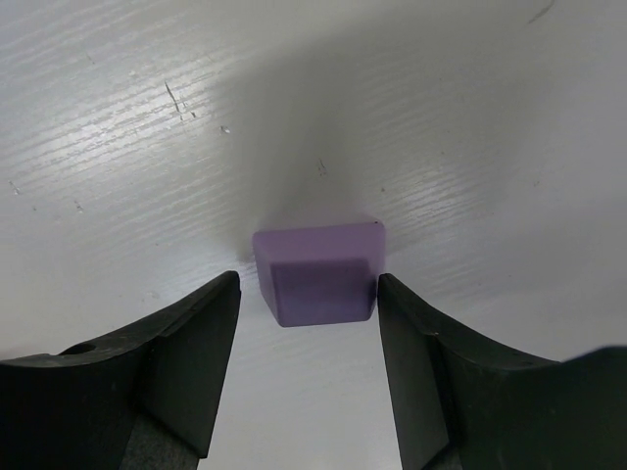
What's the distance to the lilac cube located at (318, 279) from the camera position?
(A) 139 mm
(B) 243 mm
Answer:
(A) 139 mm
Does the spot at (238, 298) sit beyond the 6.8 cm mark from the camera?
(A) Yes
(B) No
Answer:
(A) Yes
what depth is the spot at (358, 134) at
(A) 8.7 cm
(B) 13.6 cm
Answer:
(B) 13.6 cm
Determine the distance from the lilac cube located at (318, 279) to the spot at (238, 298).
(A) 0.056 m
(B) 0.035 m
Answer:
(B) 0.035 m
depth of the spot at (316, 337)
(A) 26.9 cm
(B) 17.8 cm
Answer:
(B) 17.8 cm
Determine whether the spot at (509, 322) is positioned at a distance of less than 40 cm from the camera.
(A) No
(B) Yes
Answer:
(B) Yes
